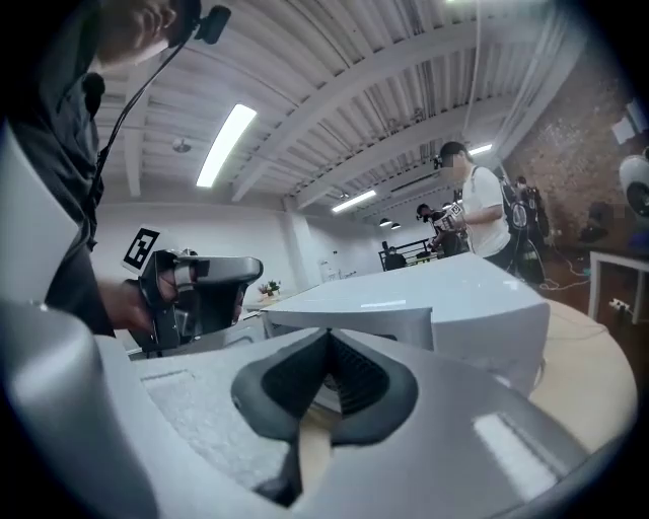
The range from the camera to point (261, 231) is 2.9 meters.
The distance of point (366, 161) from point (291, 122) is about 1.6 meters.
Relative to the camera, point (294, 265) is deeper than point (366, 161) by 1.0 meters.
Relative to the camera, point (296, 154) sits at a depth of 2.2 meters.
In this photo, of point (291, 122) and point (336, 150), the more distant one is point (336, 150).
